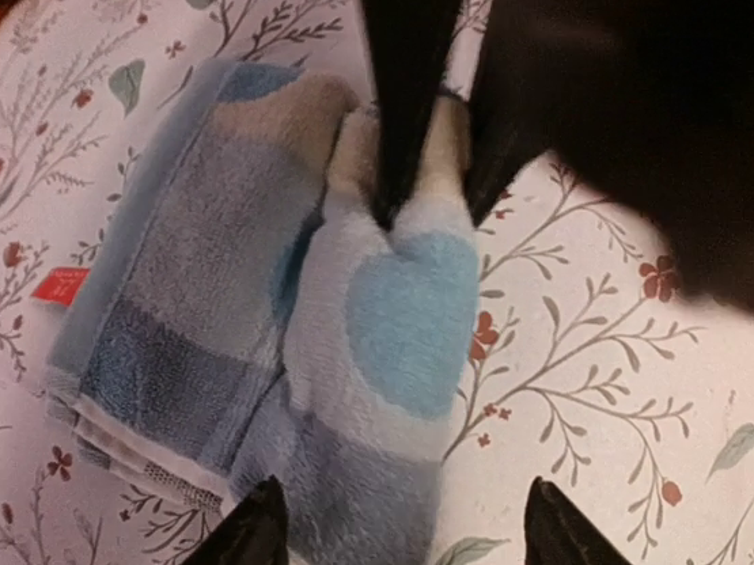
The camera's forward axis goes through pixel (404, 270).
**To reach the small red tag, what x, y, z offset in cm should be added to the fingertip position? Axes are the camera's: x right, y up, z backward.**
(-12.8, 4.7, -4.8)

